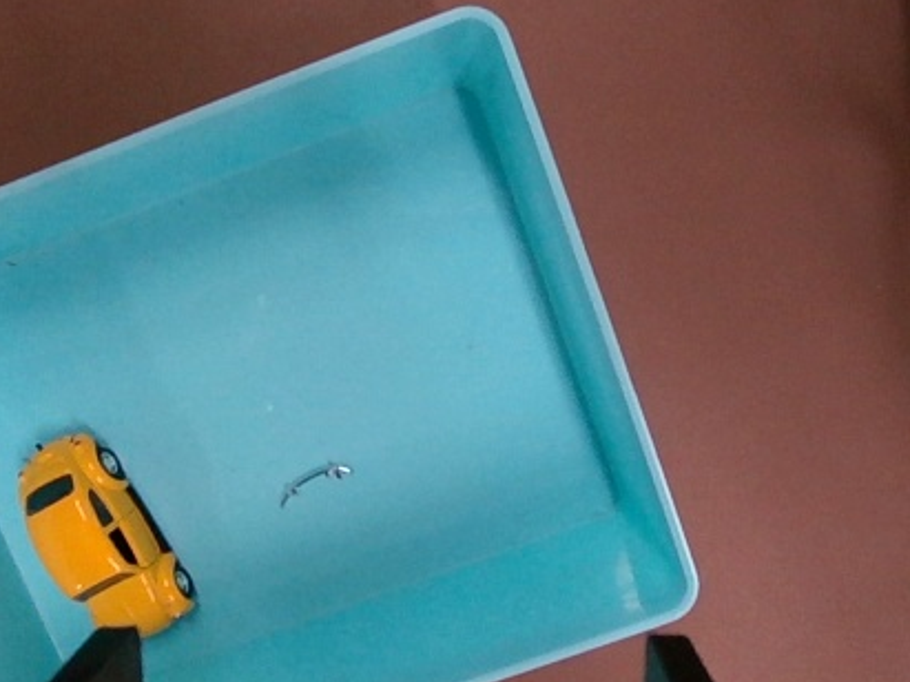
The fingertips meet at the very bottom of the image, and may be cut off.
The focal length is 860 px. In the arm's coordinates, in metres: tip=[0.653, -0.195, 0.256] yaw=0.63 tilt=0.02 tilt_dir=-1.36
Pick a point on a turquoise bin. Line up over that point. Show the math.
Turquoise bin: pixel (326, 269)
Where the gripper would land: (434, 391)
Offset right in the picture ≈ -0.050 m
Offset up in the picture ≈ 0.060 m
Picture right, in the arm's axes = (cos(yaw), sin(yaw)) = (cos(0.63), sin(0.63)) = (0.808, 0.589)
Picture up, in the arm's axes = (-sin(yaw), cos(yaw)) = (-0.589, 0.808)
Move = offset right · picture right + offset up · picture up = -0.050 · (0.808, 0.589) + 0.060 · (-0.589, 0.808) = (-0.076, 0.019) m
Goal = tip + move = (0.653, -0.195) + (-0.076, 0.019) = (0.577, -0.176) m
Length of the move = √((-0.076)² + 0.019²) = 0.078 m
Lined up before the move (within 0.02 m)? 0.078 ≥ 0.02, so no
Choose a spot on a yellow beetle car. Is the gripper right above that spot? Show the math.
Yellow beetle car: pixel (105, 552)
Where the gripper would land: (434, 391)
Offset right in the picture ≈ -0.152 m
Offset up in the picture ≈ -0.066 m
Picture right, in the arm's axes = (cos(yaw), sin(yaw)) = (cos(0.63), sin(0.63)) = (0.808, 0.589)
Picture up, in the arm's axes = (-sin(yaw), cos(yaw)) = (-0.589, 0.808)
Move = offset right · picture right + offset up · picture up = -0.152 · (0.808, 0.589) + (-0.066) · (-0.589, 0.808) = (-0.084, -0.143) m
Goal = tip + move = (0.653, -0.195) + (-0.084, -0.143) = (0.569, -0.338) m
Length of the move = √((-0.084)² + (-0.143)²) = 0.166 m
Lined up (within 0.02 m)? 0.166 ≥ 0.02, so no
